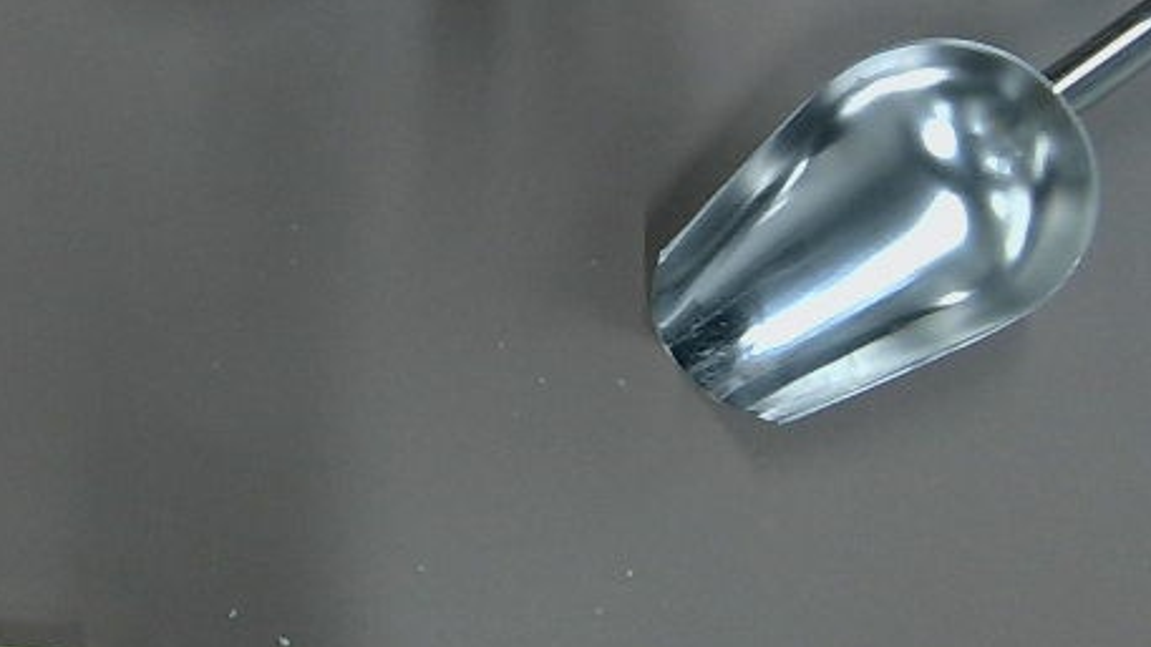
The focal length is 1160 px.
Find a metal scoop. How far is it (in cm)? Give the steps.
Position in the image: (915, 210)
Endpoints: (902, 47), (1032, 308)
Size in pixels = √((1032 − 902)² + (308 − 47)²) = 292 px
Actual size ≈ 9.5 cm
Distance from the camera = focal length × actual size ÷ size in pixels = 1160 × 9.5 ÷ 292 = 37.7 cm
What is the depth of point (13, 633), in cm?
39.1
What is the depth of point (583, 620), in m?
0.395
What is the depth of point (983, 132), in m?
0.389
